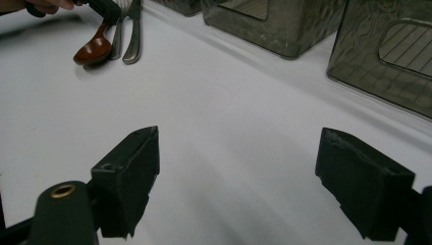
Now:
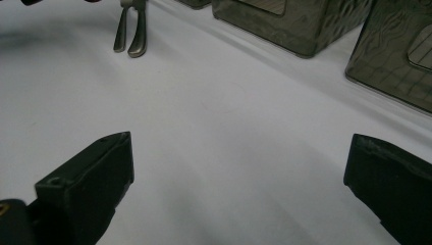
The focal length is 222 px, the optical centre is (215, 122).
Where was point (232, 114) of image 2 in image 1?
[219, 115]
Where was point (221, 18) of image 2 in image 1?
[211, 25]
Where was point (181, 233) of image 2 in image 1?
[169, 224]
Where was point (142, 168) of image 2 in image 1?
hidden
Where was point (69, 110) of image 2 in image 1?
[67, 115]
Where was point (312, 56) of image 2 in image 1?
[296, 58]
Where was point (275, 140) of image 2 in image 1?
[258, 137]
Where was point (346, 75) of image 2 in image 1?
[328, 74]
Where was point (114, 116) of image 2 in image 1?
[109, 120]
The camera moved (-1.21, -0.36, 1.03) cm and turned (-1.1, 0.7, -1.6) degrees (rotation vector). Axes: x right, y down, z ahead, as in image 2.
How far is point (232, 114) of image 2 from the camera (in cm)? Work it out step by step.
Same point in image 1: (219, 115)
Lens distortion: small
Without the rotation = (219, 115) rotated by (1.1, -0.7, 1.6) degrees = (217, 111)
Parallax in x = 217 − 232 = -15 px
Pixels from centre = 217 − 215 = 2 px
Depth = (focal length × move right − pixels from centre × move ahead) ÷ parallax = (222 × (-1.21) − 2 × 1.03) ÷ (-15) = (-268.62 − 2.06) ÷ (-15) = -270.68 ÷ (-15) = 18.0 cm
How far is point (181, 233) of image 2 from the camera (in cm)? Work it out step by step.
Same point in image 1: (169, 224)
Lens distortion: small
Without the rotation = (169, 224) rotated by (1.1, -0.7, 1.6) degrees = (164, 218)
Parallax in x = 164 − 181 = -17 px
Pixels from centre = 164 − 215 = -51 px
Depth = (focal length × move right − pixels from centre × move ahead) ÷ parallax = (222 × (-1.21) − (-51) × 1.03) ÷ (-17) = (-268.62 − (-52.53)) ÷ (-17) = -216.09 ÷ (-17) = 12.7 cm
